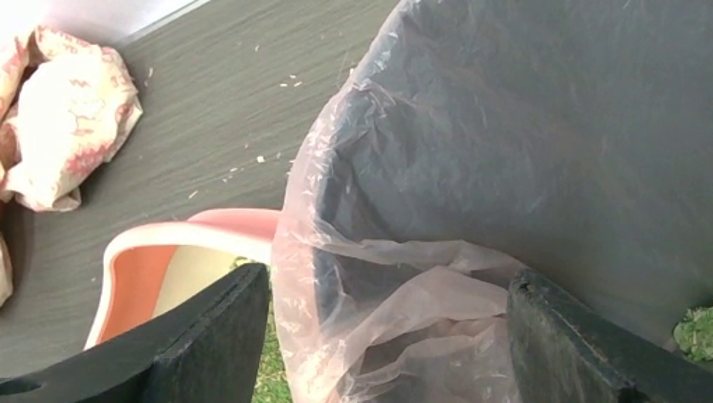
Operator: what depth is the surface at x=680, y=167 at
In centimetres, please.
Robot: Maybe 28.2 centimetres.
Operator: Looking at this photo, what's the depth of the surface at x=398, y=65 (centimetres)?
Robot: Depth: 21.4 centimetres.
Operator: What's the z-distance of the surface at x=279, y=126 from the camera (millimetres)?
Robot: Its depth is about 591 millimetres.
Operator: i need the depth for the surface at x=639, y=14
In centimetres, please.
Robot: Close to 22.0 centimetres.
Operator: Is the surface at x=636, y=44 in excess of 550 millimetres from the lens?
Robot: no
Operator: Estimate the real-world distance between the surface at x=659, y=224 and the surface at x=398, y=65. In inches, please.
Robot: The distance is about 6.6 inches.
